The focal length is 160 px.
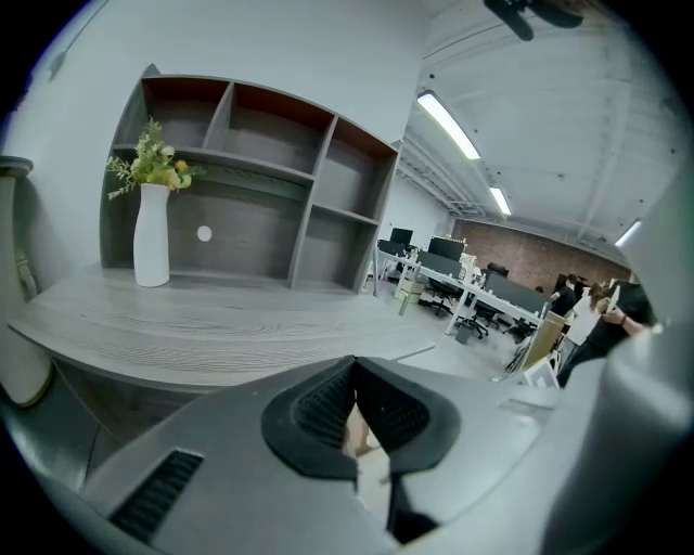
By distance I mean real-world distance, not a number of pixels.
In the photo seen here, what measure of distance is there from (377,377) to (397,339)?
338 millimetres

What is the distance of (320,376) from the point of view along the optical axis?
0.262ft

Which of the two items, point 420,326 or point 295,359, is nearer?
point 295,359

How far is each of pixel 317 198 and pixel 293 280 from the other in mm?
310

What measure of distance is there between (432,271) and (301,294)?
2.443 metres

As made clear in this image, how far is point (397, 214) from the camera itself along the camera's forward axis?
4.131 meters

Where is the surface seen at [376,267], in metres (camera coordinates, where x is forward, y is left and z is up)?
(0.697, -0.118, 0.037)

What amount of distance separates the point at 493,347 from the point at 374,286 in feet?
9.186

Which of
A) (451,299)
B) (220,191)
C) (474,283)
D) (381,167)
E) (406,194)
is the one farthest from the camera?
(406,194)

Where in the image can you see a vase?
(150, 233)

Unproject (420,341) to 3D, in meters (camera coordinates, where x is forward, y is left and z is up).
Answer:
(0.397, -0.187, -0.176)

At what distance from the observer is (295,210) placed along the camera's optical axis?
543 mm

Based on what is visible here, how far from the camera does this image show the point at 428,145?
7.615ft

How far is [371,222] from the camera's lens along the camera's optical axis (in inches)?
21.89

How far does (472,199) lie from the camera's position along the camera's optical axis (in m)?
3.634

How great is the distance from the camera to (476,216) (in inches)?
170.02

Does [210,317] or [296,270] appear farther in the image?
[296,270]

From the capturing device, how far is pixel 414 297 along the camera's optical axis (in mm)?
3110
